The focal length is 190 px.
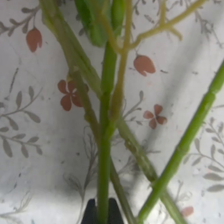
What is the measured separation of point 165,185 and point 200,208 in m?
0.027

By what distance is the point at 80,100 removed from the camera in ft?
0.328

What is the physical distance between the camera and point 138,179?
111 millimetres

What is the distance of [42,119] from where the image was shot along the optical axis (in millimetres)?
100

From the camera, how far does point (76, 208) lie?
0.363 ft

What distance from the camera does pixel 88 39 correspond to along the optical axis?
0.091 m

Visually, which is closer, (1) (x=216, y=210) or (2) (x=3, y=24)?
(2) (x=3, y=24)

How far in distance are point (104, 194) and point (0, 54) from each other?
8.0 cm

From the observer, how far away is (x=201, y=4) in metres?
0.097

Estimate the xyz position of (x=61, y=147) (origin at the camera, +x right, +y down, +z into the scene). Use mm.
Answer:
(-27, 17, 104)

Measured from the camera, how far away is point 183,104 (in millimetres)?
106

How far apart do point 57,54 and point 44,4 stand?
23 millimetres

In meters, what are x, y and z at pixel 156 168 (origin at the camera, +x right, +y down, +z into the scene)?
(0.024, 0.029, 0.111)

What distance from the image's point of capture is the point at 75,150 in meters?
0.105

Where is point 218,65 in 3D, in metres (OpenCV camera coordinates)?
(0.055, -0.023, 0.104)

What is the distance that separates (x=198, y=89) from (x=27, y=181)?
103 mm

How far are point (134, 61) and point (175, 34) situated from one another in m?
0.024

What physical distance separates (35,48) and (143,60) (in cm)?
5.5

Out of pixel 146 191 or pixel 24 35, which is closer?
pixel 24 35

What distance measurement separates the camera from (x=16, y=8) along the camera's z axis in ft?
0.293
